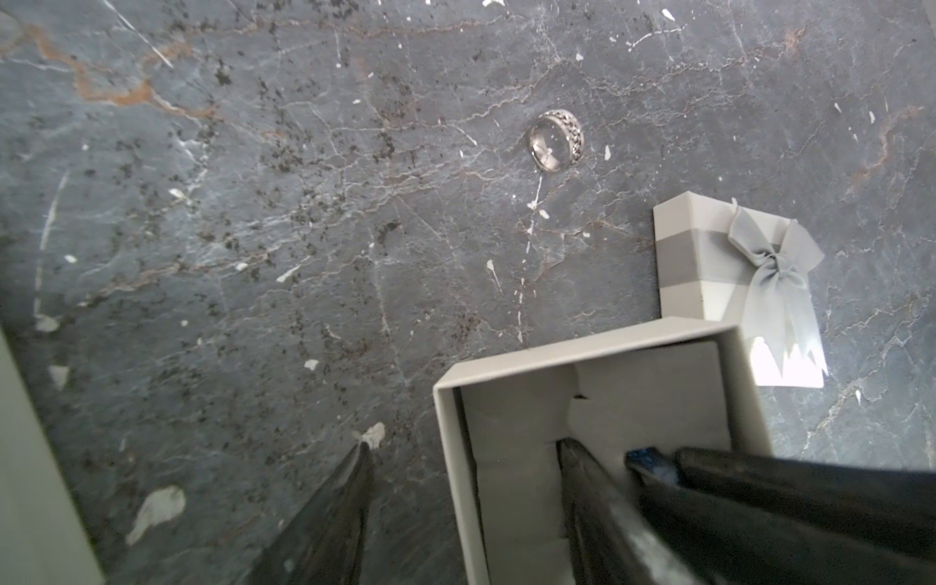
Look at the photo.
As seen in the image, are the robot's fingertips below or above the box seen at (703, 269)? Below.
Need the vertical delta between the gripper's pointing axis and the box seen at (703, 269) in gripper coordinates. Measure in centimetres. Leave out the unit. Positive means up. +3.5
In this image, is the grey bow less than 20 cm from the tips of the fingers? Yep.
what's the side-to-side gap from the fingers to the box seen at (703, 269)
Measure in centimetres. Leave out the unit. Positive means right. +9.0
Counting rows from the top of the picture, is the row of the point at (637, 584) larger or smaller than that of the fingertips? Larger.
